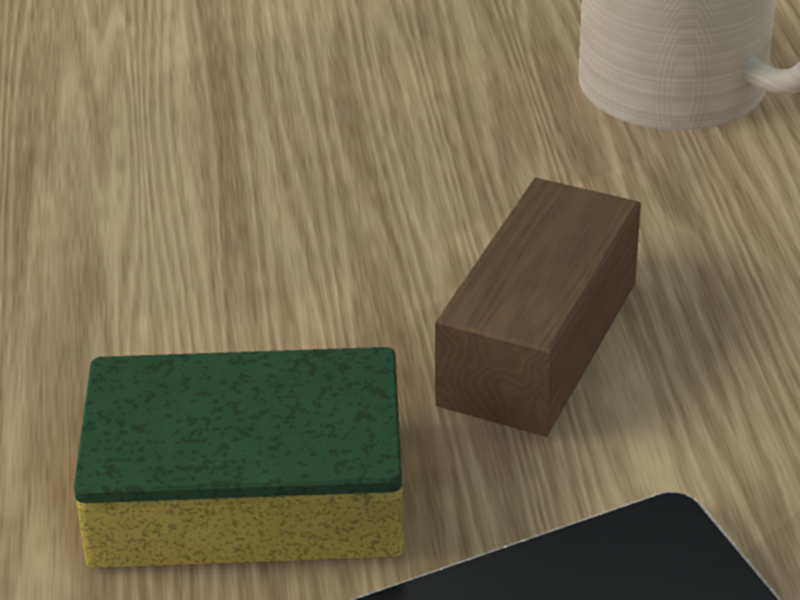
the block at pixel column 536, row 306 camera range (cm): 66
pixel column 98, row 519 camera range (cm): 60
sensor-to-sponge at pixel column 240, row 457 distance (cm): 61
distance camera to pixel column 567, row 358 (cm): 66
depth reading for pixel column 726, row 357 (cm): 69
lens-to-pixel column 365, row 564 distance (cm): 62
